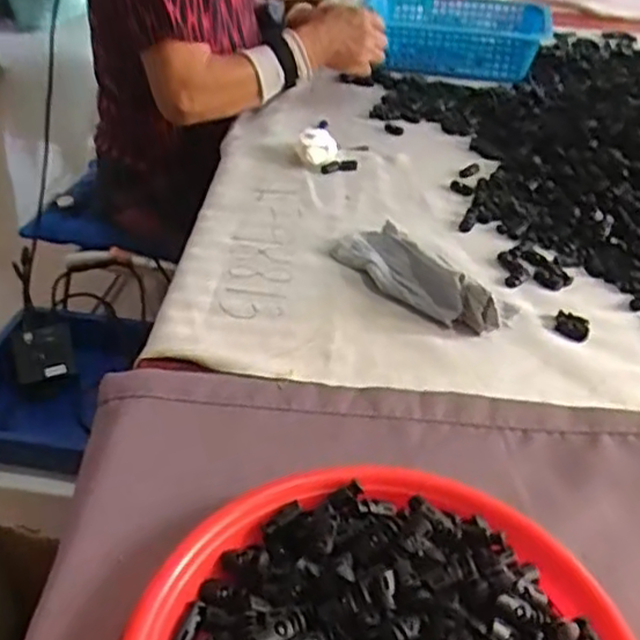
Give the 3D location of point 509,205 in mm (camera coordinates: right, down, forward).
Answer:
(202, -122, 768)

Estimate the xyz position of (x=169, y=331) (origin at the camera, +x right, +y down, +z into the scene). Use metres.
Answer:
(-0.123, 0.009, 0.585)

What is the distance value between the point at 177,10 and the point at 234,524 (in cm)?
70.2

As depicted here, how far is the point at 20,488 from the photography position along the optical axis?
0.900 m

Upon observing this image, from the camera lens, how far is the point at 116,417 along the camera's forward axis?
518 millimetres

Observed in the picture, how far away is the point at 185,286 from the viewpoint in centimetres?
65.3

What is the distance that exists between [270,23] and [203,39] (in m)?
0.190

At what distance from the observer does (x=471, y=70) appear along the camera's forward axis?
1.108 m

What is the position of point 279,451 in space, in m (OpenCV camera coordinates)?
(-0.029, 0.093, 0.509)

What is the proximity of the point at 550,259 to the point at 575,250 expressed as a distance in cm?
3.6

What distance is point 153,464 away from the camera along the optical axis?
1.599 feet

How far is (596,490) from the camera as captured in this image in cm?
47.9

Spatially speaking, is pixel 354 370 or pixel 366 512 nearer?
pixel 366 512

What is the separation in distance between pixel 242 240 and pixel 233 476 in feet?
0.976

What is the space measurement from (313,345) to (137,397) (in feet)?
0.478

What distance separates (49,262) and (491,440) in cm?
80.5

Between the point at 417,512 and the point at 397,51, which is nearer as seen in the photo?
the point at 417,512

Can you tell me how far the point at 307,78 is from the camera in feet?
3.277

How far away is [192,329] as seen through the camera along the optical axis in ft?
1.952

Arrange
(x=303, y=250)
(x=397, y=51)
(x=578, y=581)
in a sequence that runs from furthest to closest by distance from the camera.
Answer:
(x=397, y=51) > (x=303, y=250) > (x=578, y=581)

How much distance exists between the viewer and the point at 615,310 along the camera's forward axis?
65.2 centimetres

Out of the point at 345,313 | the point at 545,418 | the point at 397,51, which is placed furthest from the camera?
the point at 397,51

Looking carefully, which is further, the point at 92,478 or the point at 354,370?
the point at 354,370
